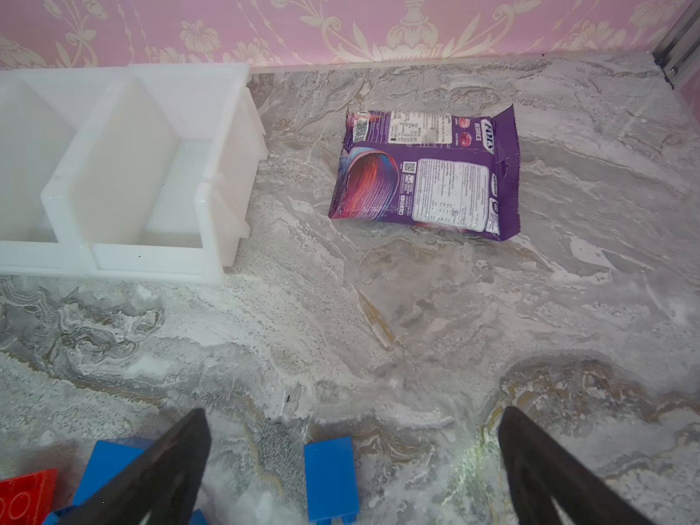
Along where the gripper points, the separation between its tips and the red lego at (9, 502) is 1.7 in.
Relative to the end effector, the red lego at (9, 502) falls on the left.
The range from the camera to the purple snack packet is 10.3 in.
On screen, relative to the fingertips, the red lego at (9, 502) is lower.
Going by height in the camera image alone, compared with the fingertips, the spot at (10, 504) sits lower.
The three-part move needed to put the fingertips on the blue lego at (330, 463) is 0.5 in left, 4.3 in down and 2.0 in forward.
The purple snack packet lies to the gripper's right.
